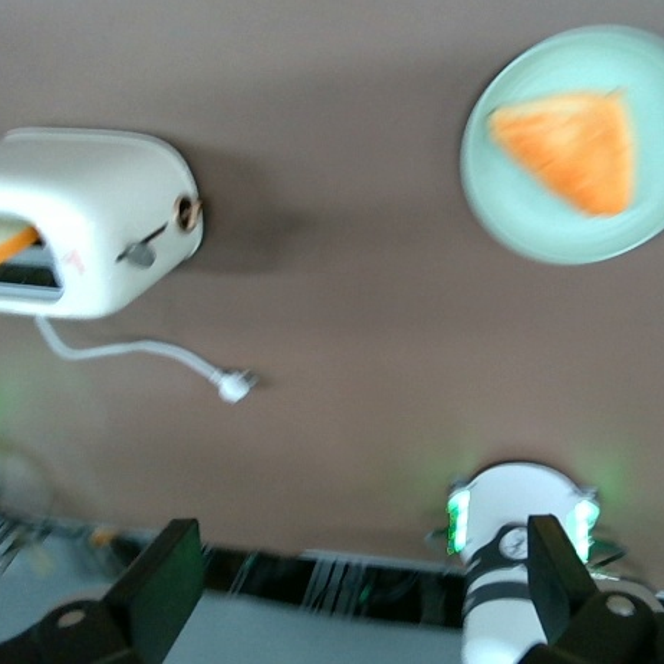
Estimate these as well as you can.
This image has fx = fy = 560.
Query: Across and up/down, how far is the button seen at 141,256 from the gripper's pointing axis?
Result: Left by 21.8 centimetres and up by 6.6 centimetres.
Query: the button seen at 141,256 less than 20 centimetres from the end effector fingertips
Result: No.
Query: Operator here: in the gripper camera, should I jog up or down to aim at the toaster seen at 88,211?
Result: Up.
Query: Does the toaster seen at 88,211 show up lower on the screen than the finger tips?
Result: No.
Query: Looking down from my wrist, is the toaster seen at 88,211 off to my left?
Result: Yes.
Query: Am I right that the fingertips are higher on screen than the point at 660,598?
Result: Yes.
